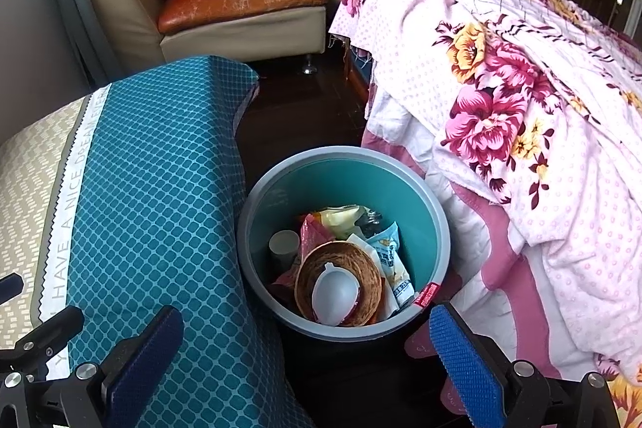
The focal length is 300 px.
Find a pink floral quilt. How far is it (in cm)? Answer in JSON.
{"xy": [558, 152], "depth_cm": 22.2}
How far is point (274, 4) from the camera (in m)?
0.87
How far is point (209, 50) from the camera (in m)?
0.97
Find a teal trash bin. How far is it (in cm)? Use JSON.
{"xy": [326, 176], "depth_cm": 39.8}
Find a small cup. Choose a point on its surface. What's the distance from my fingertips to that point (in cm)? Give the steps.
Where the fingertips would meet: at (309, 305), depth ≈ 12.9 cm
Small cup: at (282, 245), depth ≈ 40.1 cm
Forward = object depth − fingertip depth = 40.1 − 12.9 = 27.2 cm
Right of the fingertips ≈ -3.3 cm
Down from the fingertips ≈ -0.6 cm
Distance = √(forward² + right² + down²) = √(27.2² + (-3.3)² + (-0.6)²) = 27.4 cm
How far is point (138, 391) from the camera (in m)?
0.07
